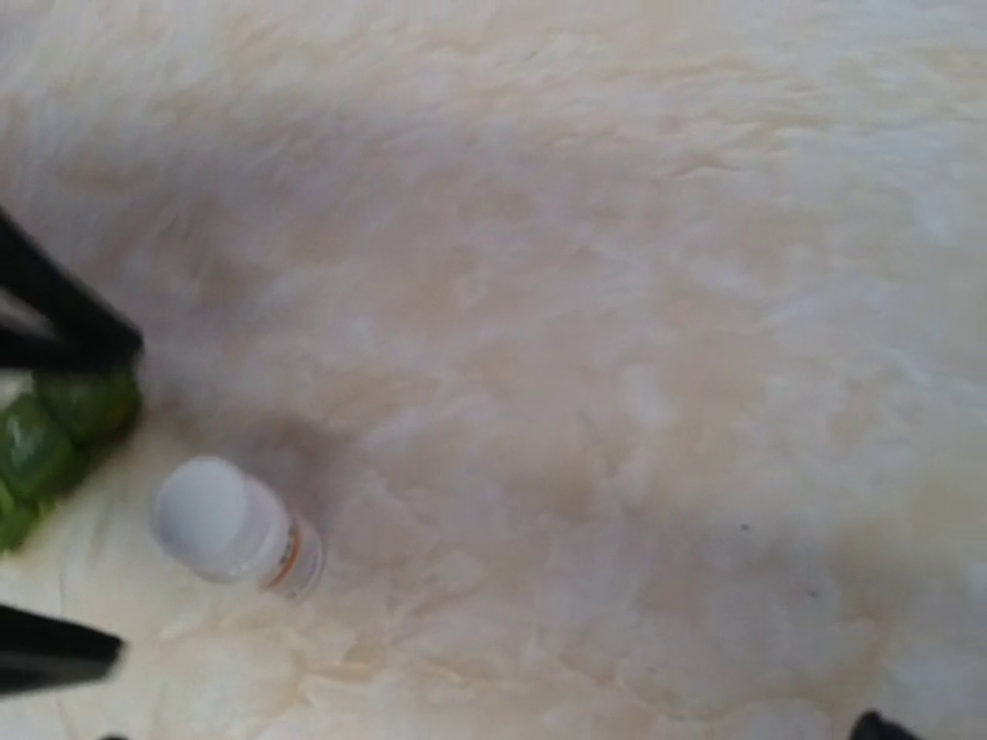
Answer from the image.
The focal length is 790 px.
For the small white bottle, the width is 3 cm.
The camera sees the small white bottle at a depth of 20 cm.
